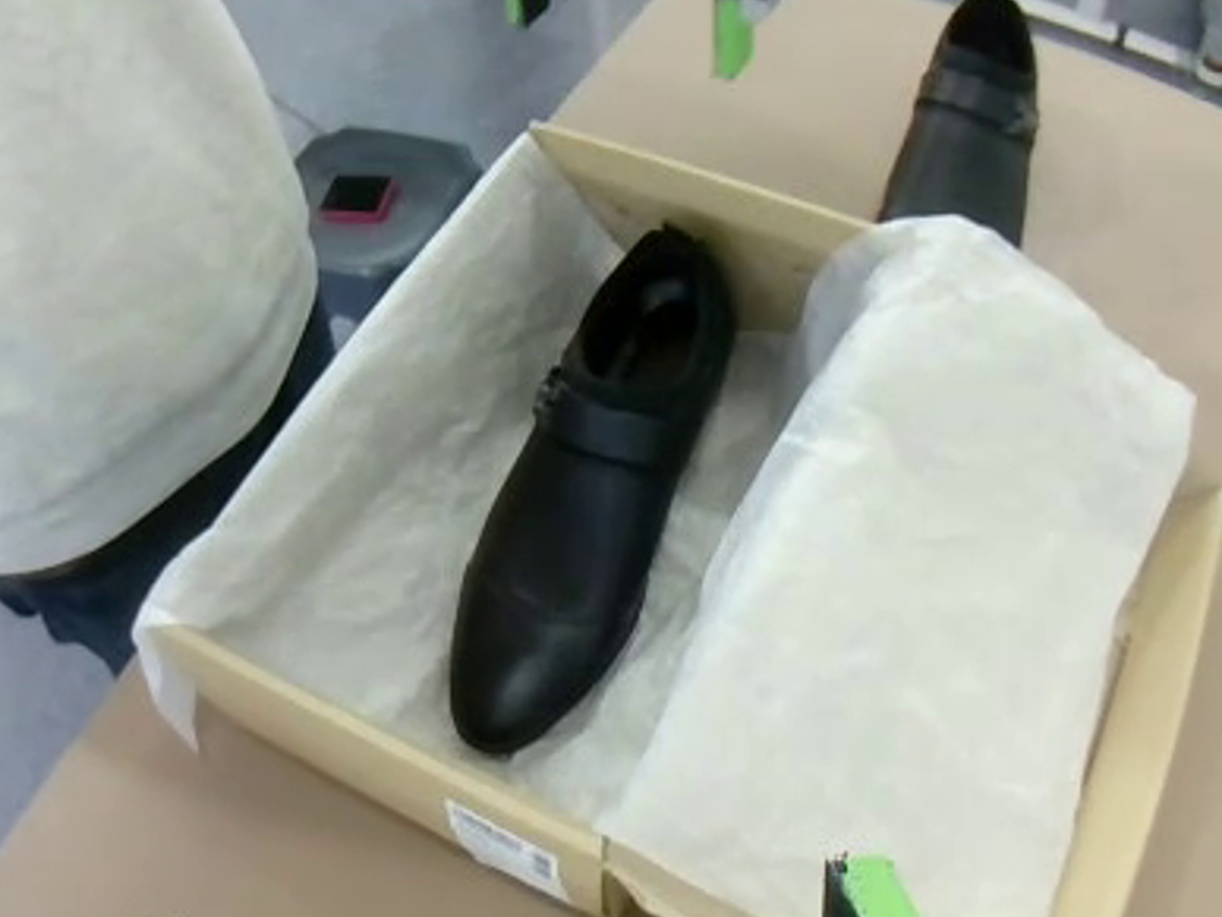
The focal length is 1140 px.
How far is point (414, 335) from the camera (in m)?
0.545
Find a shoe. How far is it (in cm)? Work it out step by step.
Location: (559, 571)
Endpoints: (515, 465), (662, 523)
Size in pixels = √((662 - 515)² + (523 - 465)²) = 158 px
Real size ≈ 7.4 cm
Depth = focal length × real size / size in pixels = 1140 × 7.4 / 158 = 53.4 cm
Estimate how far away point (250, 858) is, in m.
0.524
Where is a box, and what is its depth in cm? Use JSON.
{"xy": [766, 241], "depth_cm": 56.4}
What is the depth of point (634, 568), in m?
0.530
